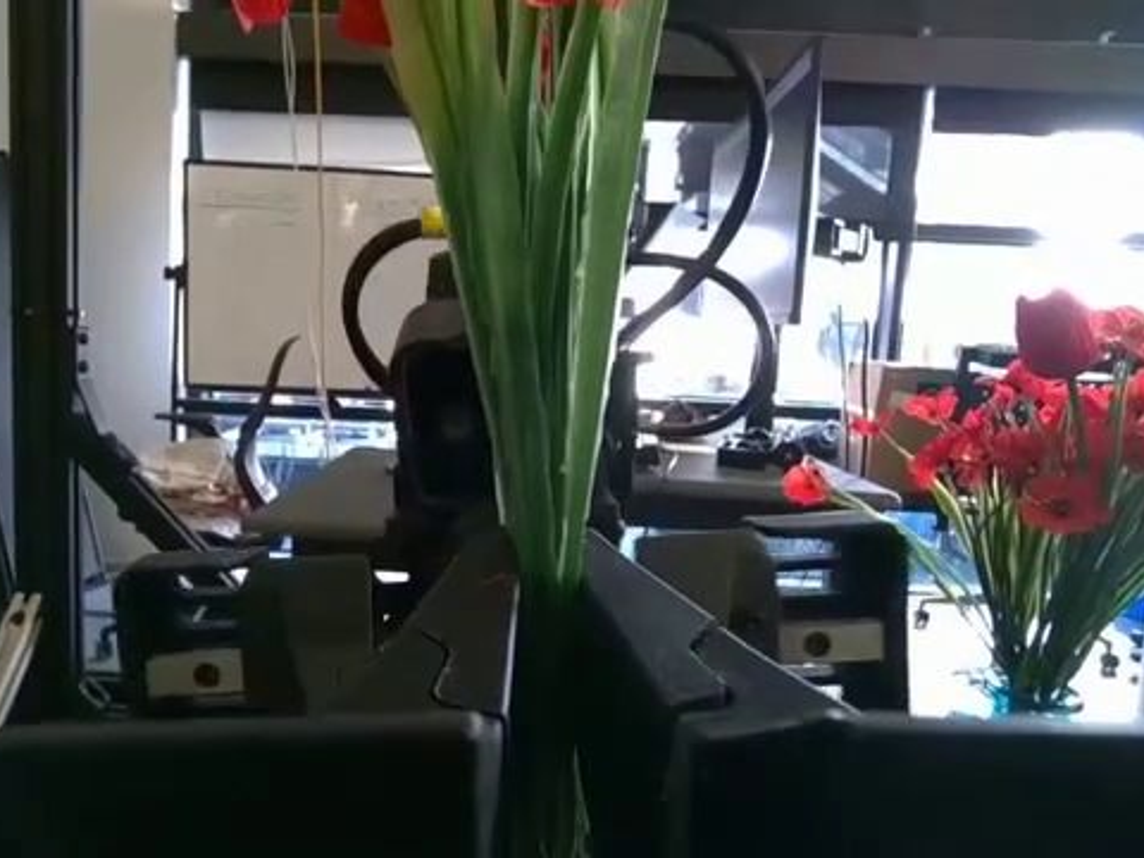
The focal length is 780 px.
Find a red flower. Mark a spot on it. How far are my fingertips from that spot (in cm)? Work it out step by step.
Where the fingertips would meet: at (551, 561), depth ~ 10.9 cm
Red flower: at (1061, 504), depth ~ 36.4 cm
Forward = object depth - fingertip depth = 36.4 - 10.9 = 25.5 cm
Right of the fingertips ~ 26.7 cm
Down from the fingertips ~ 1.7 cm
Total distance = sqrt(forward**2 + right**2 + down**2) = sqrt(25.5**2 + 26.7**2 + 1.7**2) = 37.0 cm
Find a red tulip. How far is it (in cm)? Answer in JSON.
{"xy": [1057, 332], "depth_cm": 36.2}
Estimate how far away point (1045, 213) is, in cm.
326.7
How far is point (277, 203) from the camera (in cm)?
303.3
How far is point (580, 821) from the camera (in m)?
0.092
